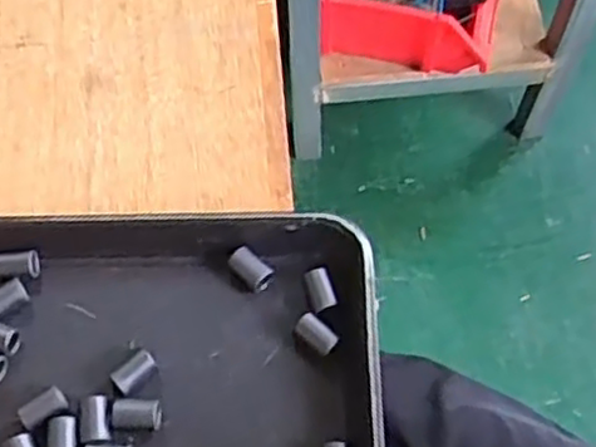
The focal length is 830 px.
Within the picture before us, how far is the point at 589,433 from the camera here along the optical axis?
45.57 inches

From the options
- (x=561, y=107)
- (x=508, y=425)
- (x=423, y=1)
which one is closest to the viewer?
(x=508, y=425)

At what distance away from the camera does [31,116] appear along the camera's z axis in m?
0.456

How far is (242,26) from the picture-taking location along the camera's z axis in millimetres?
481

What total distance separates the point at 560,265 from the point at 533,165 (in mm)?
178

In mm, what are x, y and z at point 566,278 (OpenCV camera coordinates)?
(384, 78, 1210)

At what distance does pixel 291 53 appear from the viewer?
1.038m

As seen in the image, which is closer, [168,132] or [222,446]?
[222,446]

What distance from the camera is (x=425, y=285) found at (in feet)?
3.945

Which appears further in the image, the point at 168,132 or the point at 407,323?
the point at 407,323

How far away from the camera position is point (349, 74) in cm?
112.9

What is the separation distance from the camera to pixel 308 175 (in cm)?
128.9

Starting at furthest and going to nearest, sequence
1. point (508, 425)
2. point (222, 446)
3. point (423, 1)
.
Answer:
point (423, 1), point (508, 425), point (222, 446)

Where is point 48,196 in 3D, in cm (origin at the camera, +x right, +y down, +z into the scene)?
(-13.2, -1.4, 43.3)

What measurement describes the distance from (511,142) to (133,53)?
3.104 ft

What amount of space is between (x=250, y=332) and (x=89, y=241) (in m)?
0.094

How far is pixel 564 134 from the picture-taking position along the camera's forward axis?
1285mm

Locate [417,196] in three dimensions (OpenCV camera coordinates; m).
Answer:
(0.183, -0.042, 1.283)

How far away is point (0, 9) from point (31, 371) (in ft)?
0.752

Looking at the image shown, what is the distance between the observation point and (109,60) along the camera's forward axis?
0.471 m

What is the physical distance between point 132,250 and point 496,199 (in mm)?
962

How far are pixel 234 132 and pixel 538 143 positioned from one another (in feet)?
3.091

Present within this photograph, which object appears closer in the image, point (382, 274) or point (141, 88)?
point (141, 88)
